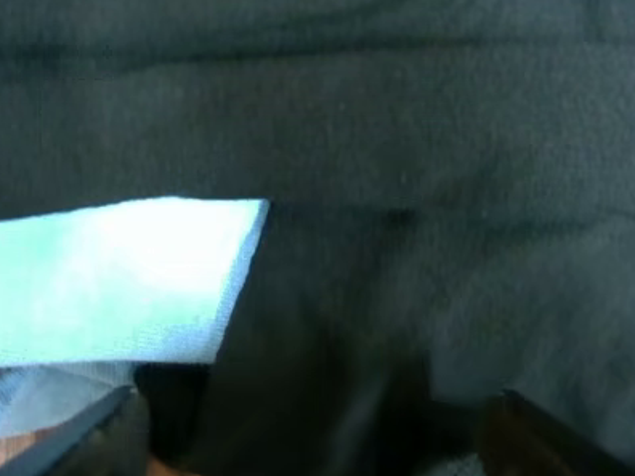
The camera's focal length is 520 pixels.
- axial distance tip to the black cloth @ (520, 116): 31 mm
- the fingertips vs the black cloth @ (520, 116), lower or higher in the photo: lower
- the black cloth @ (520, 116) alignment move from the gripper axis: 41 mm to the right and 48 mm up
